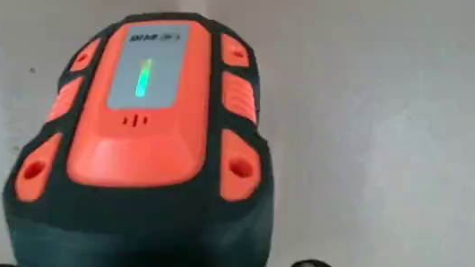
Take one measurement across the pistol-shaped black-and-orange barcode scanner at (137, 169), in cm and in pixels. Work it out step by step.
Real size ~ 6.1 cm
Edge pixels: (12, 171), (271, 167)
Apparent size = sqrt((271 - 12)**2 + (171 - 167)**2) = 259 px
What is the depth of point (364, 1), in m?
0.18
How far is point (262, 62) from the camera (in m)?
0.19
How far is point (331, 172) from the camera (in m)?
0.20
